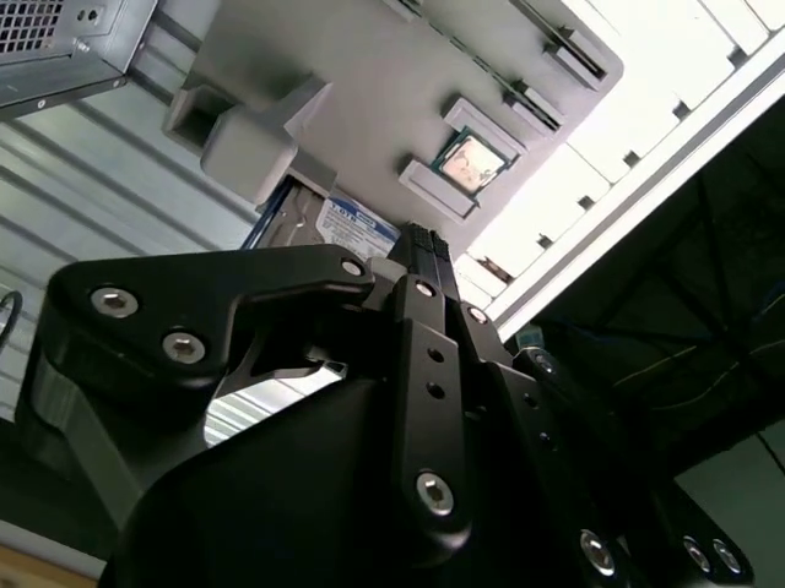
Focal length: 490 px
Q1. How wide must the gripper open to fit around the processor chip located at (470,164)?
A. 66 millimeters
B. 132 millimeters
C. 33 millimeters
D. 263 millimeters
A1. C

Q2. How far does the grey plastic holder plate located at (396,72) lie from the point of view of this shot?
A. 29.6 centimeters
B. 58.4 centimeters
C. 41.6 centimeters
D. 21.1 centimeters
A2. A

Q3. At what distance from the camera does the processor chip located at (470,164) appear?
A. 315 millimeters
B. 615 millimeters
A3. A

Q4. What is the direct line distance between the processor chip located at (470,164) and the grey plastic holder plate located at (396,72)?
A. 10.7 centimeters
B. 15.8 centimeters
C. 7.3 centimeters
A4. C

